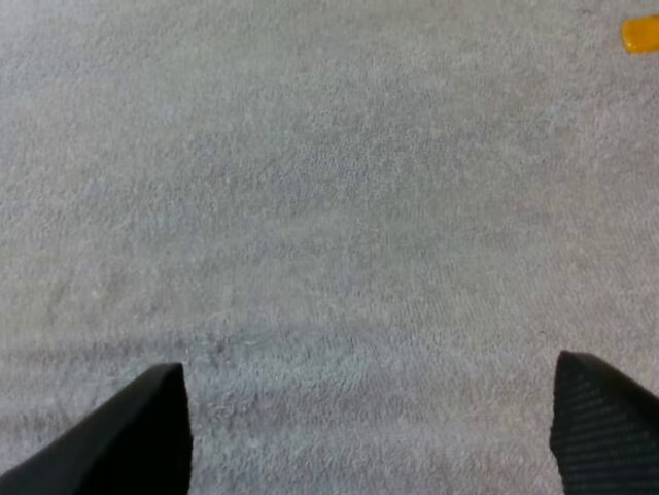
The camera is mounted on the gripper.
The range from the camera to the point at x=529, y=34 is 0.391 meters.
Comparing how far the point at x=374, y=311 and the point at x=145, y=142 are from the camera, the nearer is the point at x=374, y=311.
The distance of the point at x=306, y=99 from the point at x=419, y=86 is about 0.071 meters.
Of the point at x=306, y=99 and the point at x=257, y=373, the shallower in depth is the point at x=257, y=373.
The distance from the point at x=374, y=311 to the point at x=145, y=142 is 0.178 meters.
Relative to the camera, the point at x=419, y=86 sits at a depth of 0.392 meters.
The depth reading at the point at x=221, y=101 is 0.390 meters.
